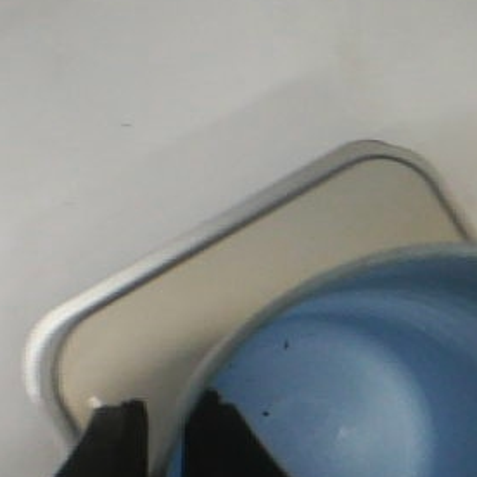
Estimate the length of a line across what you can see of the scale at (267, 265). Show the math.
Physical size ≈ 13.9 cm
Opposite edges: (57, 421), (421, 160)
Size in the image = sqrt((421 - 57)^2 + (421 - 160)^2) = 448 px
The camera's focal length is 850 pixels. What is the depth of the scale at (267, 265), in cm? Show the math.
Distance from the camera = focal length * physical size / size in the image = 850 * 13.9 / 448 = 26.4 cm
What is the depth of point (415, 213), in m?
0.27
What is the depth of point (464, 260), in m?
0.16
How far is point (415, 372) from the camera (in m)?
0.18
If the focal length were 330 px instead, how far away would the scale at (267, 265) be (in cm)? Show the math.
Distance from the camera = focal length * physical size / size in the image = 330 * 13.9 / 448 = 10.2 cm
